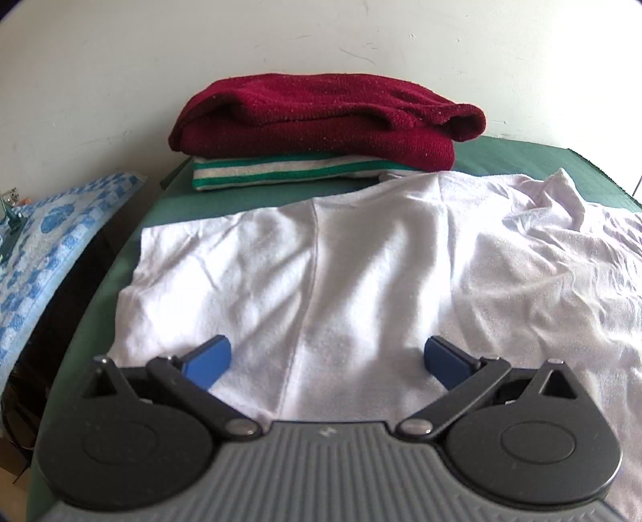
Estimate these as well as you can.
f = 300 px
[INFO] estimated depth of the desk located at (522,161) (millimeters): 382
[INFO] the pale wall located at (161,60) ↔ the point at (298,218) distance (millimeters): 437
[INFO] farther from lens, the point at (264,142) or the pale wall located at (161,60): pale wall located at (161,60)
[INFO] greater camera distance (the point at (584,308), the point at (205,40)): point at (205,40)
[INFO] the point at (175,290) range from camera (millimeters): 175
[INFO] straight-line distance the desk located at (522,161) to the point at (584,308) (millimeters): 327
